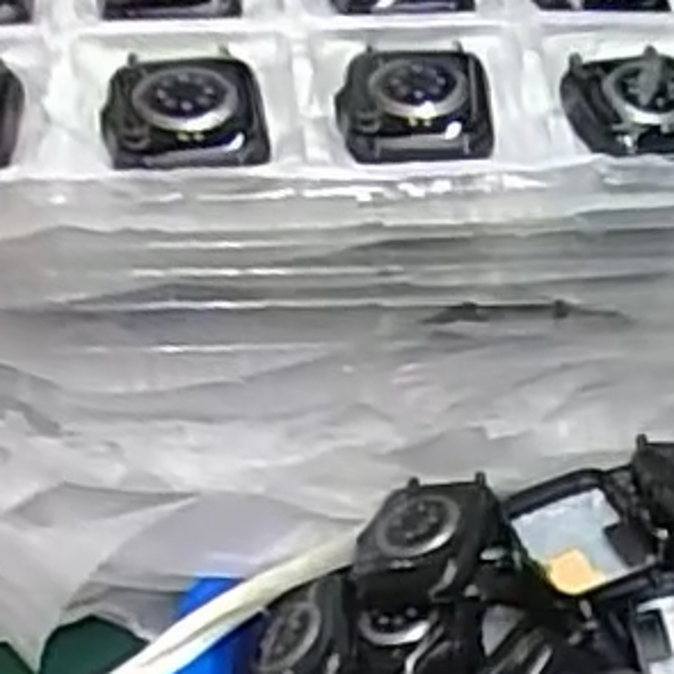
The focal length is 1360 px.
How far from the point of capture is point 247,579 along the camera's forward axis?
0.393m

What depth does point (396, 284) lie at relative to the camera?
13.70 inches

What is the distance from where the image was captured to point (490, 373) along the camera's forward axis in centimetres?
39.0

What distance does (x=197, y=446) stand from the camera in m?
0.385

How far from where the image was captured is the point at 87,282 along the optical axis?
0.343 m

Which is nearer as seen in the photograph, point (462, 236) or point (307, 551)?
point (462, 236)

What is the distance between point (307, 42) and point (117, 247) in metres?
0.083

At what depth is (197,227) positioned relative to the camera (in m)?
0.332

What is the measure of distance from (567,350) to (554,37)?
3.37 inches

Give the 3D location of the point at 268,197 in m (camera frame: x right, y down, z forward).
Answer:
(-0.015, -0.032, 0.327)

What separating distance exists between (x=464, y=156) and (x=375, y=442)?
3.88 inches

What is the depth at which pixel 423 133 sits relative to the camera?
341 mm

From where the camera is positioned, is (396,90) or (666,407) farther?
(666,407)

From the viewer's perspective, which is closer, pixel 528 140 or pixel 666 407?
pixel 528 140

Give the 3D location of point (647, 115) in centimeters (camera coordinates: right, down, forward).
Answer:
(8.1, -5.8, 35.6)

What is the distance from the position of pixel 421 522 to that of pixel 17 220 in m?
0.136

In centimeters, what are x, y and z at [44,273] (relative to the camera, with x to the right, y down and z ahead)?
(-6.8, -1.4, 33.9)

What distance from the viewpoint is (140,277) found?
0.341 meters

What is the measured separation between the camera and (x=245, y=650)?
0.380 m

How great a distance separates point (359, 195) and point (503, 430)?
98mm

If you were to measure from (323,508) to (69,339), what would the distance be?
0.090 metres
